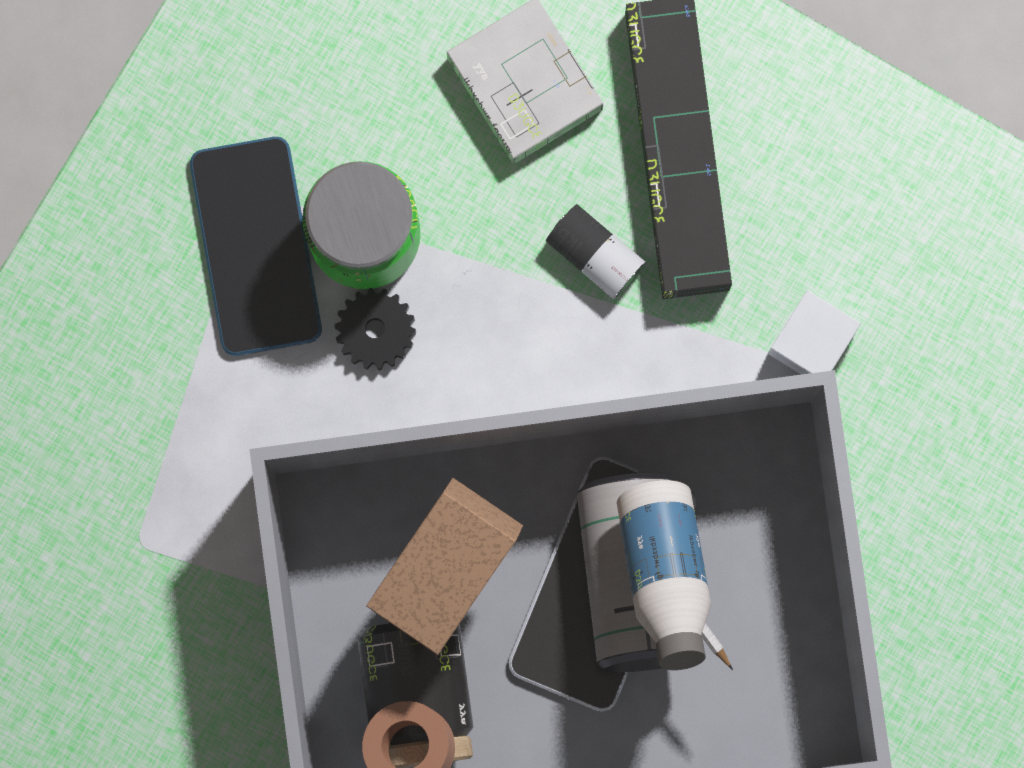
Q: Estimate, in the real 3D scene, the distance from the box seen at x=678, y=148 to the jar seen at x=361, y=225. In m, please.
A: Somewhere around 0.23 m.
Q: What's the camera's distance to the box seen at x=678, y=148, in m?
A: Looks like 2.71 m.
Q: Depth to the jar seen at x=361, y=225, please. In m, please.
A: 2.65 m, roughly.
